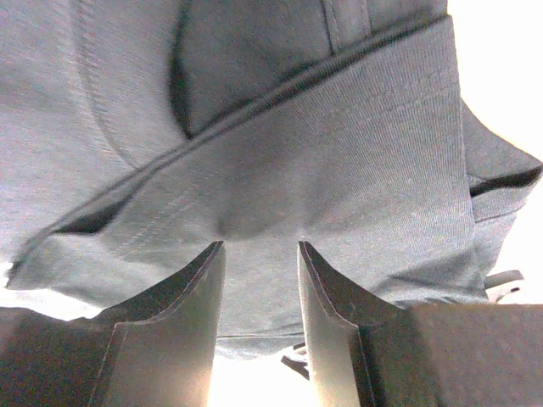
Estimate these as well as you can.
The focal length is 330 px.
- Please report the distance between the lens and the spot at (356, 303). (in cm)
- Approximately 7.9 centimeters
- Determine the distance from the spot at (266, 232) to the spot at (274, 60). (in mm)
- Approximately 85 millimeters
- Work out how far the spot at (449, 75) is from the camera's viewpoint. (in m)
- Approximately 0.100 meters
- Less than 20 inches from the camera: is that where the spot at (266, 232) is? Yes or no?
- Yes
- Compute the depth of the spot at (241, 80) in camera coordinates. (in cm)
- Approximately 9.8 centimeters
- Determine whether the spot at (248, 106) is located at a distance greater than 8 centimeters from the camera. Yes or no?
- Yes
